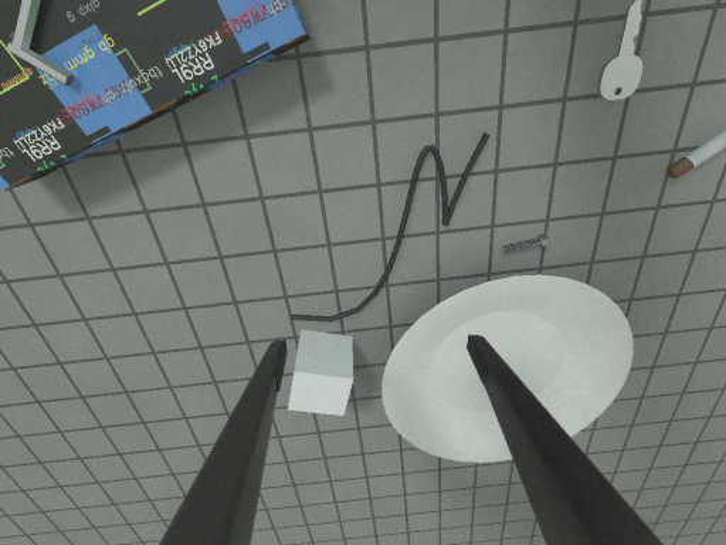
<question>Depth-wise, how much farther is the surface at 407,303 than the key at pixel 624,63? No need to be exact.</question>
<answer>3 inches</answer>
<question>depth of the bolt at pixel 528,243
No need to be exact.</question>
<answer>10 inches</answer>
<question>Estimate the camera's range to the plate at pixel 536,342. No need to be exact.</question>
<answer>11 inches</answer>
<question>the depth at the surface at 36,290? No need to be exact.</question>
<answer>10 inches</answer>
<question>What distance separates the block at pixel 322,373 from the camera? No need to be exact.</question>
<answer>9 inches</answer>
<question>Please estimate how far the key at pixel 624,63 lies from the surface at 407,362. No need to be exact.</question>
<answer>9 inches</answer>
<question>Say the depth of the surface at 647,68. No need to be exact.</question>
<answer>8 inches</answer>
